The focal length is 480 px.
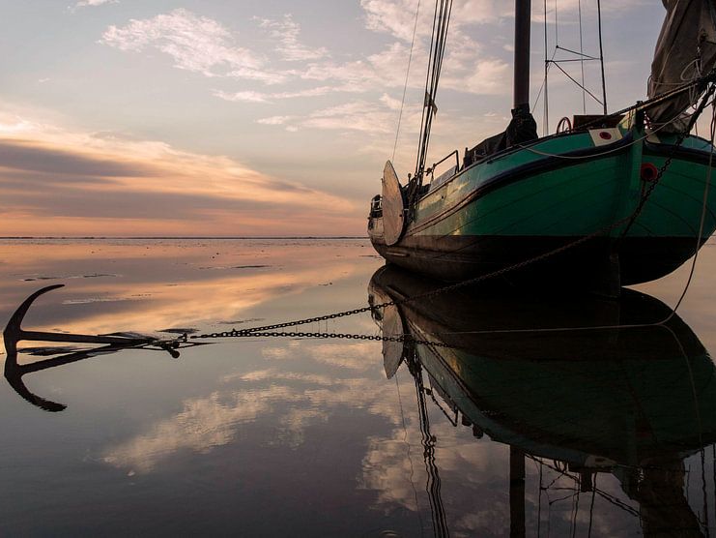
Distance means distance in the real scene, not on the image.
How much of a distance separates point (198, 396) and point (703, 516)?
386cm

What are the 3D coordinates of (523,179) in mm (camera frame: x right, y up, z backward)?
(3190, 1725, -9364)

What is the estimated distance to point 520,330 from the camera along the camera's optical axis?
23.8 ft

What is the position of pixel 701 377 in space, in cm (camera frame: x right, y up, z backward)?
(341, -108, -482)

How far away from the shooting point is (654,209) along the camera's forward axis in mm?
9280

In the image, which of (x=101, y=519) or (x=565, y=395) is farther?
(x=565, y=395)

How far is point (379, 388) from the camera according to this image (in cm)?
477

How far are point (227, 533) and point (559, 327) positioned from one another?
20.6ft

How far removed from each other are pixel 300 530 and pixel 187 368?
3653 millimetres

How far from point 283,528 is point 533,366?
3712 millimetres

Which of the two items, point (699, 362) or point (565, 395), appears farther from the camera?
point (699, 362)

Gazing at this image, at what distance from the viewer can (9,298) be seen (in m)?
12.2

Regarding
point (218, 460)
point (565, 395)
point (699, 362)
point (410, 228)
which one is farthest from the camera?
point (410, 228)

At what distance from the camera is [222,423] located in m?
3.85

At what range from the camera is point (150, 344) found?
674 cm

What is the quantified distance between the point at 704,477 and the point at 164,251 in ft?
158

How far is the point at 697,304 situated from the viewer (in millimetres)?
10443

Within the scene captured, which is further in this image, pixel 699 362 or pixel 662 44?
pixel 662 44

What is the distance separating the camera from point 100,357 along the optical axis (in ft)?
20.0

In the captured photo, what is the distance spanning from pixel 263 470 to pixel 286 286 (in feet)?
40.3

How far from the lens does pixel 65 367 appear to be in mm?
5690

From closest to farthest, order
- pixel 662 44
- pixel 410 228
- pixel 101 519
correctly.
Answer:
pixel 101 519 → pixel 662 44 → pixel 410 228

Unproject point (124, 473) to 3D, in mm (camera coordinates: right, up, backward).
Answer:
(-1444, -1262, -2987)
